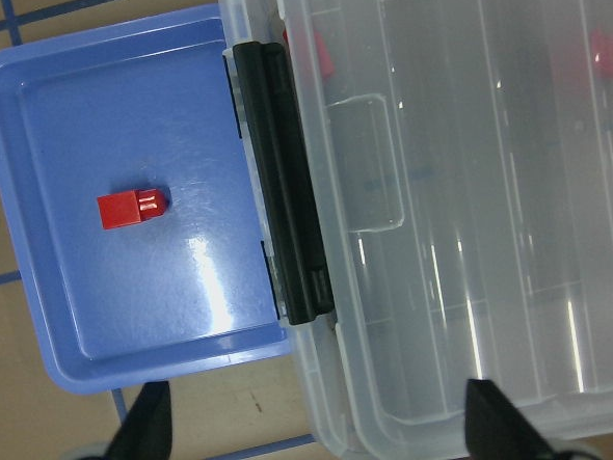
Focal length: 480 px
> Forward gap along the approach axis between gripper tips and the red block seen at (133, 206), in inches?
11.3 in
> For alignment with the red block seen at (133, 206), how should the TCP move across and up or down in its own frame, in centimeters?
15.1 cm left, 3.3 cm up
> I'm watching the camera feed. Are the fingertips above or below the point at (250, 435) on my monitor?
above
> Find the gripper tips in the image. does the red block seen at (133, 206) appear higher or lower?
higher
